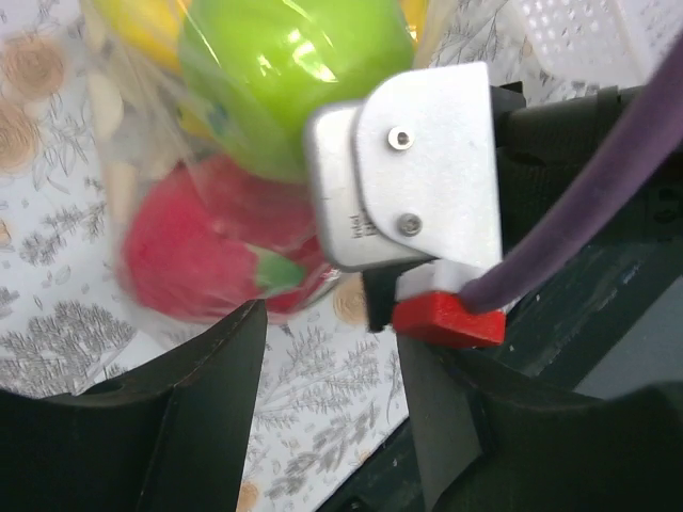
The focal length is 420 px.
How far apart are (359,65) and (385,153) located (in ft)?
0.13

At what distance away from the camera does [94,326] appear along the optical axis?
253mm

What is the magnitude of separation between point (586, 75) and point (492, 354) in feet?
0.81

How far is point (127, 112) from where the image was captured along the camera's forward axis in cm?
22.6

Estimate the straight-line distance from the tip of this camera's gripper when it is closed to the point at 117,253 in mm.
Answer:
162

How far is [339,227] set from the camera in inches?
3.82

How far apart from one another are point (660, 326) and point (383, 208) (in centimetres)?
50.0

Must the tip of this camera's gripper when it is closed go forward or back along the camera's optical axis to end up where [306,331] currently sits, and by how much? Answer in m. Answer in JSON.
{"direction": "forward", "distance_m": 0.153}

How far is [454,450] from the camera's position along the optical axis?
3.09 inches

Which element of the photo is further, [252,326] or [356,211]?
[252,326]

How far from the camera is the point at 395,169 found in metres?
0.10

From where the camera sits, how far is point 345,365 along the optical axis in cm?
32.0

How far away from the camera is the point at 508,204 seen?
0.508ft

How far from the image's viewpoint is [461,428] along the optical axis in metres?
0.07

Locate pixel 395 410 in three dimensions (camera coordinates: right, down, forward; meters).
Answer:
(0.052, 0.124, 0.346)

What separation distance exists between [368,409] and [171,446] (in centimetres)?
29.1

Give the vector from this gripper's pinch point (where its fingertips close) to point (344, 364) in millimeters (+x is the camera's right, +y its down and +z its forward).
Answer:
(10, 62, 170)

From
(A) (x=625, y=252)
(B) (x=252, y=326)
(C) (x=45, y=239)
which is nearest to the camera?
(B) (x=252, y=326)

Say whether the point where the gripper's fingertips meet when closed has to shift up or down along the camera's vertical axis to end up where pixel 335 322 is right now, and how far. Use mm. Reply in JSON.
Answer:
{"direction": "down", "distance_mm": 28}

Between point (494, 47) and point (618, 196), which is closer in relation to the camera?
point (618, 196)

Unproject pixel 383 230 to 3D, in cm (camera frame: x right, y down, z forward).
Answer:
(1.2, -0.7, 9.6)

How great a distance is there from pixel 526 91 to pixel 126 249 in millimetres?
310

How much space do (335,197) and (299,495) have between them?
311 millimetres

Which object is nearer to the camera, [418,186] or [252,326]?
[418,186]

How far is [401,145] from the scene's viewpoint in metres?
0.09

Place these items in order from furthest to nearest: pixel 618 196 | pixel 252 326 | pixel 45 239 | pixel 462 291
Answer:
1. pixel 45 239
2. pixel 252 326
3. pixel 462 291
4. pixel 618 196

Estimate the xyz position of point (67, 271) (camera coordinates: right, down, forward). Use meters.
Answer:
(-0.155, 0.007, 0.242)
